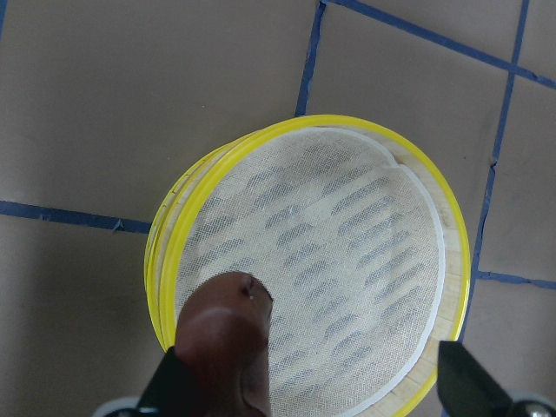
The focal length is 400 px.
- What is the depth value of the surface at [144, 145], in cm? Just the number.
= 33
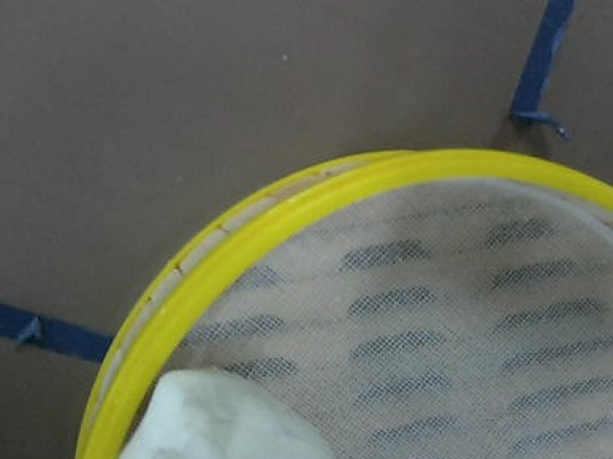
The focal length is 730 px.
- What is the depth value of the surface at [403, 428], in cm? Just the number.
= 23
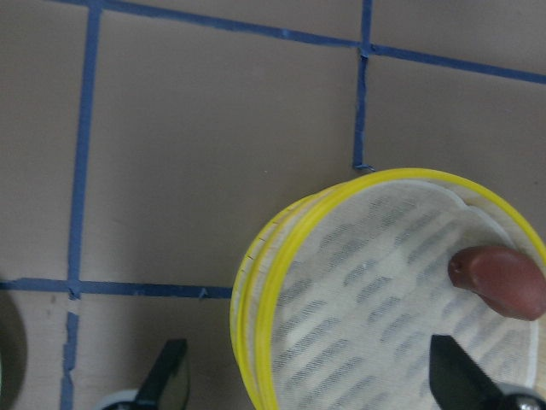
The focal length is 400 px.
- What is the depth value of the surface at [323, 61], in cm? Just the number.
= 38
